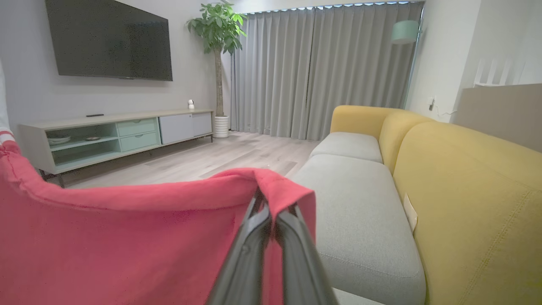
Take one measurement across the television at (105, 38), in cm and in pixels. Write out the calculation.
Real span ≈ 119.0 cm
Opposite edges: (51, 36), (169, 41)
Span in pixels = √((169 − 51)² + (41 − 36)²) = 118 px
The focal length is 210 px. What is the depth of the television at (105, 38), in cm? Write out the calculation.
Distance from the camera = focal length × real span / span in pixels = 210 × 119.0 / 118 = 211.8 cm
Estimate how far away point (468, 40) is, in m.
1.273
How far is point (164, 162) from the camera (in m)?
2.316
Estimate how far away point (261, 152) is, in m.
2.868
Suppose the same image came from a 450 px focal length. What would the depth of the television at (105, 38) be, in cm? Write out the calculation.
Distance from the camera = focal length × real span / span in pixels = 450 × 119.0 / 118 = 453.8 cm
